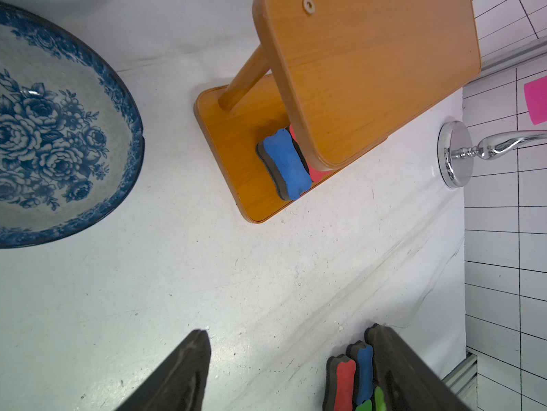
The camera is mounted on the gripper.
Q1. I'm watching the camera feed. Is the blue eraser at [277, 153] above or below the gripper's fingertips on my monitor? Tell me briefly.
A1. In the image, the blue eraser at [277, 153] is above the gripper's fingertips.

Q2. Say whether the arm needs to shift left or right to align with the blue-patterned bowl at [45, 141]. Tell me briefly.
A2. Should be left.

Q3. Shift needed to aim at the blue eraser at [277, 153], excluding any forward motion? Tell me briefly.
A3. Just 0.3 inches to the left and 1.0 inches up.

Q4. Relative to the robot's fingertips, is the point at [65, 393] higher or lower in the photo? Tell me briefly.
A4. The point at [65, 393] is lower in the photo.

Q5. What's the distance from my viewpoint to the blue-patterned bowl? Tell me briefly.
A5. Maybe 6.3 inches.

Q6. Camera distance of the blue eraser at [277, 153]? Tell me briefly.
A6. 9.5 inches, roughly.

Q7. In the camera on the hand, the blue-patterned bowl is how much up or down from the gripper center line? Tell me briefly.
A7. Approximately 2.1 inches up.

